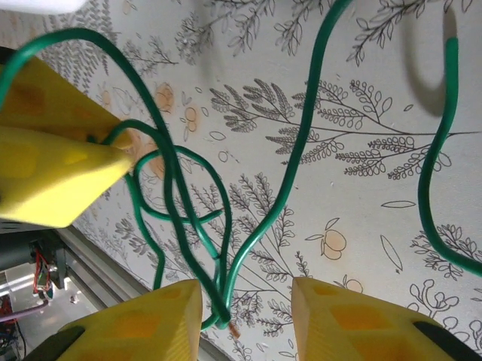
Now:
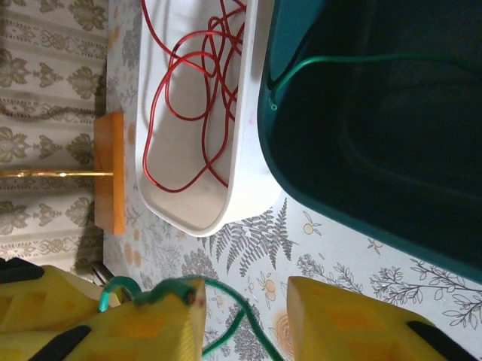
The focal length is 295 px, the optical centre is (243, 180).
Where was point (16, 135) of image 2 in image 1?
out of view
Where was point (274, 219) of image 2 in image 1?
[101, 13]
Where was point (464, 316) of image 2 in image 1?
[243, 38]
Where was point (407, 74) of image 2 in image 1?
out of view
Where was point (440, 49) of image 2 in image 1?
out of view
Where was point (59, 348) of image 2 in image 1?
on the gripper
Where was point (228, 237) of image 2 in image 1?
[70, 59]
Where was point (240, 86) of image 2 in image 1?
out of view
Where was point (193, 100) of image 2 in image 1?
out of view
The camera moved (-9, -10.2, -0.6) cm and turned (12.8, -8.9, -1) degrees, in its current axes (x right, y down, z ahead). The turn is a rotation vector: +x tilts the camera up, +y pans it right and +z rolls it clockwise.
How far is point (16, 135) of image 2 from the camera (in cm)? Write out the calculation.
Match in image 1: out of view, so can't triangulate
Depth ≈ 56.0 cm
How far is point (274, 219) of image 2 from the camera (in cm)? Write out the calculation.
Match in image 1: (101, 13)
Lens distortion: small
Without the rotation = (101, 13) rotated by (-12.8, 8.9, 1) degrees = (166, 96)
Parallax in y = 96 − 219 = -123 px
Pixels from centre = 96 − 180 = -84 px
Depth = (focal length × move down − pixels from centre × move ahead) ÷ parallax = (295 × (-10.2) − (-84) × (-0.6)) ÷ (-123) = (-3009 − 50.4) ÷ (-123) = -3059.4 ÷ (-123) = 24.9 cm
